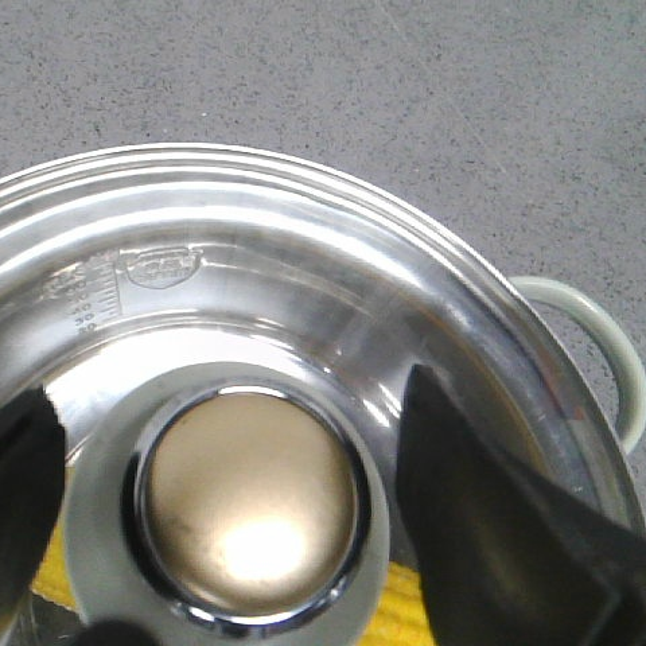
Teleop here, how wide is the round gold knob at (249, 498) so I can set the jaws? 3.9 cm
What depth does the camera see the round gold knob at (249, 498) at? 11.8 cm
